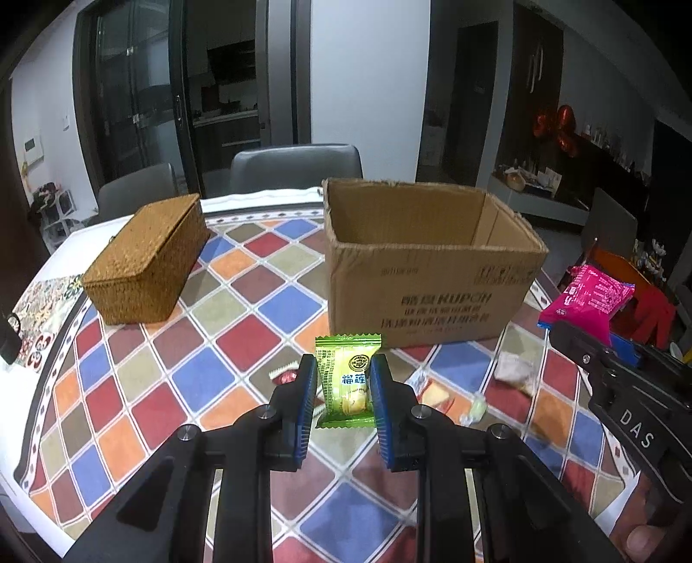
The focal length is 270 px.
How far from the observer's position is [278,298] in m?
0.371

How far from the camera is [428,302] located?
25.1cm

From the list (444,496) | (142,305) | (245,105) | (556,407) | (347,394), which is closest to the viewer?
(444,496)

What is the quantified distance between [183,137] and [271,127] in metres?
0.539

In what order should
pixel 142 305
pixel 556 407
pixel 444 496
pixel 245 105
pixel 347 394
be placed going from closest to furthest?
pixel 444 496, pixel 347 394, pixel 556 407, pixel 142 305, pixel 245 105

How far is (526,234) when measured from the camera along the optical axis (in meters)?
0.252

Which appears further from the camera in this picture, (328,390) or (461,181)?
(461,181)

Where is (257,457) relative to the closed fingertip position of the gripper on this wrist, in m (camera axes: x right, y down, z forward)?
(-0.021, 0.007, -0.074)

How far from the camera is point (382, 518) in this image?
0.571 ft

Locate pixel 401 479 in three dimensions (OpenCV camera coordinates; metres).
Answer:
(0.055, 0.173, 0.202)

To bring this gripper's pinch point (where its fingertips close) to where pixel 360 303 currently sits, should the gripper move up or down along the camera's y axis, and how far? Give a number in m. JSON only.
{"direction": "up", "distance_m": 0.026}

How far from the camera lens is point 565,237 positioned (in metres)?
2.103

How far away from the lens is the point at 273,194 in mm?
639

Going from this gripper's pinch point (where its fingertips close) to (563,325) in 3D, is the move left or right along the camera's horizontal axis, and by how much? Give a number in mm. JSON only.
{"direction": "right", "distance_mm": 131}

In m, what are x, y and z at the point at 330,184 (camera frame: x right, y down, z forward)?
(-0.015, -0.132, 0.302)

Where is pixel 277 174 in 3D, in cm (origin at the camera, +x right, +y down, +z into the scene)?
(-17.9, -32.7, 66.2)

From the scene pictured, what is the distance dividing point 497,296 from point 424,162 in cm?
352.6

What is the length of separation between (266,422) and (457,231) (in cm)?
37.2

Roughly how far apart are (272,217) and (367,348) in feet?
1.624

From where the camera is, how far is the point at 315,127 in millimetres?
1162

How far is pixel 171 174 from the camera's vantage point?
2.227 ft

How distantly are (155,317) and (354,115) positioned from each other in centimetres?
128.4

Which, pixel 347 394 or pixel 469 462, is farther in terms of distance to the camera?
pixel 347 394

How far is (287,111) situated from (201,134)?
2239mm

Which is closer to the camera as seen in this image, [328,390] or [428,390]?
[328,390]

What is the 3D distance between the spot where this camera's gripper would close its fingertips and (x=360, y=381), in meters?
0.016

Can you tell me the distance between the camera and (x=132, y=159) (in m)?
1.159
